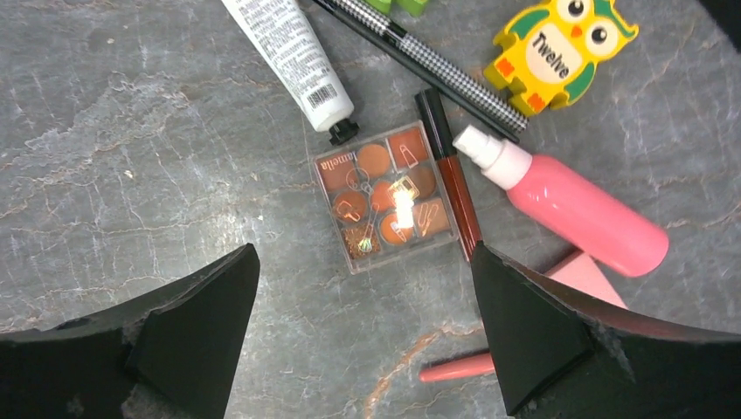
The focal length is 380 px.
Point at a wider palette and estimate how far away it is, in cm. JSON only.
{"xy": [382, 182], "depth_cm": 21.3}
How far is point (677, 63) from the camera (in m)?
0.216
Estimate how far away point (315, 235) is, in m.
0.224
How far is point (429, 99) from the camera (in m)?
0.206
